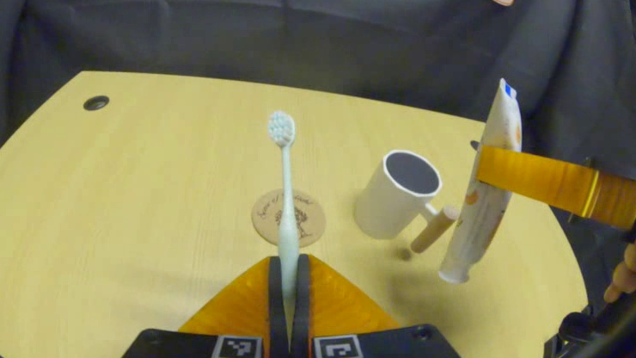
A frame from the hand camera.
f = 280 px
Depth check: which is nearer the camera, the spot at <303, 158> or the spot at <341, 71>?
The spot at <303, 158> is nearer.

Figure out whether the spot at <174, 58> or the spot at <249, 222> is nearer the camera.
The spot at <249, 222> is in front.

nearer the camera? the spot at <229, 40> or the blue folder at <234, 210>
I can't find the blue folder in this picture.

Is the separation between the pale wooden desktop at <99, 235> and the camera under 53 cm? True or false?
true

